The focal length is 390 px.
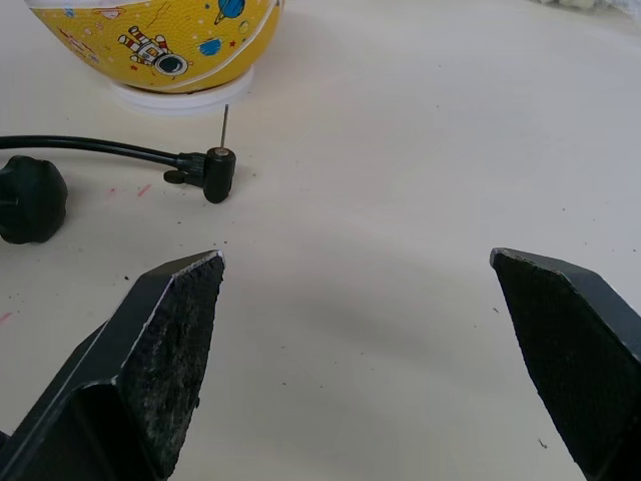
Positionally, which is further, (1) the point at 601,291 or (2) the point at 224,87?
(2) the point at 224,87

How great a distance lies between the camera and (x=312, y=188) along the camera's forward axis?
244 mm

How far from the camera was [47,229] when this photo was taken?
203 mm

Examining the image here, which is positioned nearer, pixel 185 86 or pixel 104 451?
pixel 104 451

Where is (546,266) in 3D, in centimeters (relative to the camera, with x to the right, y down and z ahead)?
(4.7, 0.6, 8.1)

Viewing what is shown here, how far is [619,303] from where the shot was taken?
6.7cm

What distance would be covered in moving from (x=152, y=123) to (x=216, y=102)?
50 mm

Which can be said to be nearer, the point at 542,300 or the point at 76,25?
the point at 542,300

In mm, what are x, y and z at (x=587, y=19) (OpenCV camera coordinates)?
(317, -260, 460)

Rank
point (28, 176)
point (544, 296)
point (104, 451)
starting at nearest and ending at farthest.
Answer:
point (104, 451)
point (544, 296)
point (28, 176)

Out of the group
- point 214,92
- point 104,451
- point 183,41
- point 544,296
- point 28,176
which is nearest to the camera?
point 104,451

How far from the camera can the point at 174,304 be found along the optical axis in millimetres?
72

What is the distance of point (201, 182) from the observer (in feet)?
0.748

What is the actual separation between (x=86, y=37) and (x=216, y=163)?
11.6 cm

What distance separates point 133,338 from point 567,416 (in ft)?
0.254

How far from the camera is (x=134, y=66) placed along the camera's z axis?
24.9 cm

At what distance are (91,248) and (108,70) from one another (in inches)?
5.12

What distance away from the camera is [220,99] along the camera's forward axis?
0.299 m

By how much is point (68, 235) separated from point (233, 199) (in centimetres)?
9.1

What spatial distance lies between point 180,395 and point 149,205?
17.9 cm

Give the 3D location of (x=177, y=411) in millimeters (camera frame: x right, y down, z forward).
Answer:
(-26, 32, 71)

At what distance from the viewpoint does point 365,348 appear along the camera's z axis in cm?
15.5

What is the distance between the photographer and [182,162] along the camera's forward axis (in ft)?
0.732
